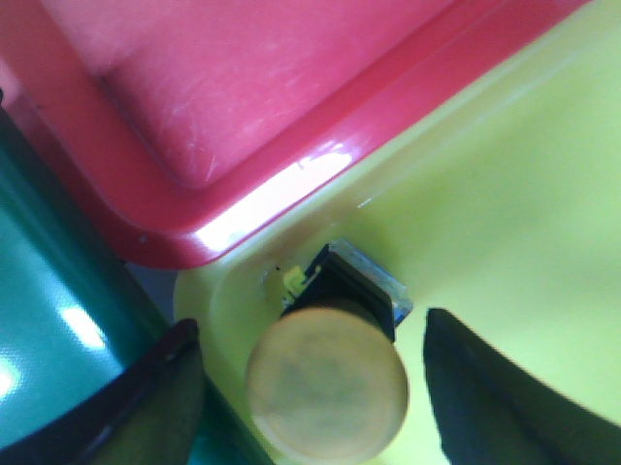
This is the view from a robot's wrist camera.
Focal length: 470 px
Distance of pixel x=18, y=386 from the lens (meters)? Approx. 0.116 meters
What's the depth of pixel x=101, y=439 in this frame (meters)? Approx. 0.068 meters
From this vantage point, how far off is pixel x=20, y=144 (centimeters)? Approx. 12.1 centimeters
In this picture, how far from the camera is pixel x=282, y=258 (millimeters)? Approx. 168 millimeters
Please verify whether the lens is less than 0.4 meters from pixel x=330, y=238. Yep
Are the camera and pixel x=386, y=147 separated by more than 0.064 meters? Yep
